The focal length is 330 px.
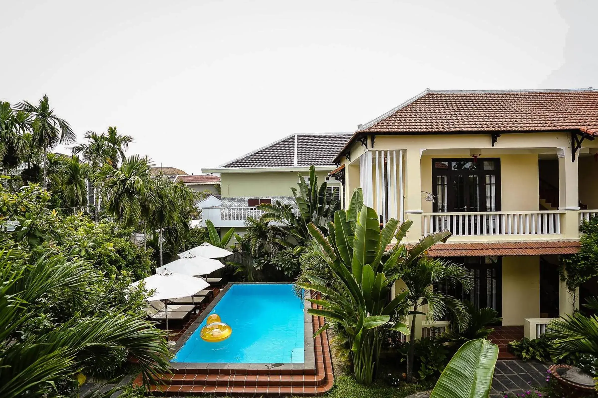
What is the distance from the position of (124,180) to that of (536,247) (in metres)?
13.5

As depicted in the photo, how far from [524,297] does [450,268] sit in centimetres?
573

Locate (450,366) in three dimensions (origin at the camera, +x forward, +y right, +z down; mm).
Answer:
(3561, 1646, 1821)

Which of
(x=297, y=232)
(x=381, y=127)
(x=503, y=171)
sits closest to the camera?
(x=381, y=127)

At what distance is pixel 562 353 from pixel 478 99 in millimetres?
8603

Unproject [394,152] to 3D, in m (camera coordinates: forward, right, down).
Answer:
(9.48, 2.76, -1.34)

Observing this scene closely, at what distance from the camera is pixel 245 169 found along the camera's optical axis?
21250 millimetres

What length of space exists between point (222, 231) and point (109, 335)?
18.5 m

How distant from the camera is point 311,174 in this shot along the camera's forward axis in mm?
15820

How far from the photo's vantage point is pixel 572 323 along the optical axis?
626 centimetres

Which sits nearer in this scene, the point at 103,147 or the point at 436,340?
the point at 436,340

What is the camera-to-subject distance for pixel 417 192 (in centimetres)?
934

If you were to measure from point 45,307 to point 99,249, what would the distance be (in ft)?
7.04

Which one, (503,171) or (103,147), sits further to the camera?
(103,147)

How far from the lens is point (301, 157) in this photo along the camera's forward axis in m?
22.9

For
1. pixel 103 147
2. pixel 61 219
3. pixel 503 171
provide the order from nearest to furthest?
pixel 61 219 → pixel 503 171 → pixel 103 147

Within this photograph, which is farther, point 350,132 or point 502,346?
point 350,132

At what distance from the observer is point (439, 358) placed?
25.8 feet

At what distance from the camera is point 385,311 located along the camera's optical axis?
7.19m

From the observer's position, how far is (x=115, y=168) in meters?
20.0

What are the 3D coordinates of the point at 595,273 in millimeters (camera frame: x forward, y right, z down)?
(8742, 7899, 1995)

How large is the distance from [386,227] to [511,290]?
6.92 meters

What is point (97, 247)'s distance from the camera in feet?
25.7
